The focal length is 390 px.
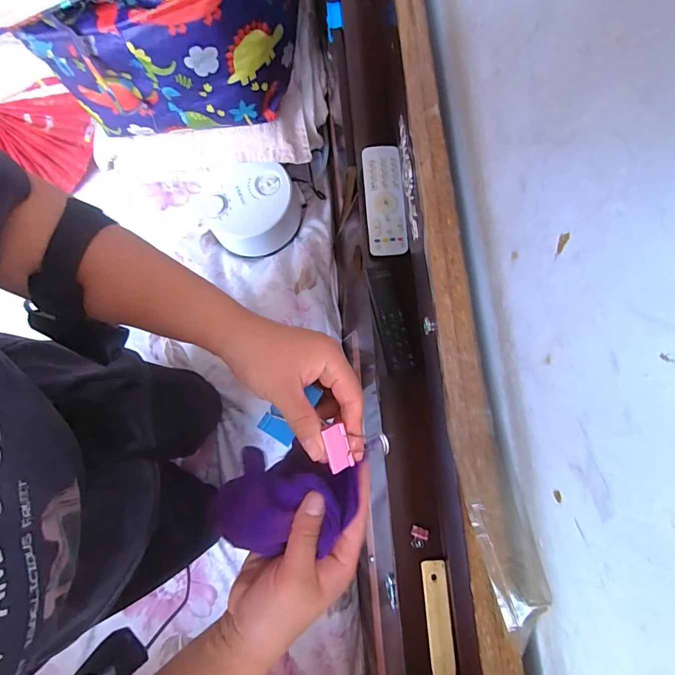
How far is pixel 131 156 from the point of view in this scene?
0.825 m

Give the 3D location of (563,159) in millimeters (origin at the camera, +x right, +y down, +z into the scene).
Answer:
(147, -116, 256)

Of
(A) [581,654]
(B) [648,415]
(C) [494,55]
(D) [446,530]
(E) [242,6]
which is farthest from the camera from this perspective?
(E) [242,6]

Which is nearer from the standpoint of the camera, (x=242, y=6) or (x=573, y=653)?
(x=573, y=653)

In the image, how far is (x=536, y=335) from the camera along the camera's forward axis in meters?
0.305

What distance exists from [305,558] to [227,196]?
71.6 cm

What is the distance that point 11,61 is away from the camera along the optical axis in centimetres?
94.0

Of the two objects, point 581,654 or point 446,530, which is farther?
point 446,530

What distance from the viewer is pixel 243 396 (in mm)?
807

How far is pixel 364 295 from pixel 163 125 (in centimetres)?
48.2

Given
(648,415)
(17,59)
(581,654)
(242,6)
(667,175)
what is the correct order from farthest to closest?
(17,59) > (242,6) > (581,654) > (648,415) > (667,175)

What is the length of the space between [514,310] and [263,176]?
0.630 meters

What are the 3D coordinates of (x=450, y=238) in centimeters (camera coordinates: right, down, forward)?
(11.6, -10.2, 40.4)

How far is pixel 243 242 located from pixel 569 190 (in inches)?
27.78

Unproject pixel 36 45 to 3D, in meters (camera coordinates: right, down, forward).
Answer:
(-0.451, -0.436, 0.587)

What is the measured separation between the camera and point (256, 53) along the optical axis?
0.614 m

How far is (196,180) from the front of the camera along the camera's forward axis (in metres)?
0.877

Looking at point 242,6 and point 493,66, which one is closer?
point 493,66

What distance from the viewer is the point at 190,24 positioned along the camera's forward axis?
0.542 m

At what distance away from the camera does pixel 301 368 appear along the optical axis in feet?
0.919

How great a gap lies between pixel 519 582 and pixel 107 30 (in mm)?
805

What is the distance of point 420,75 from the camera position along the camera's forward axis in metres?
0.435

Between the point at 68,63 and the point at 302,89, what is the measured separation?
405 mm
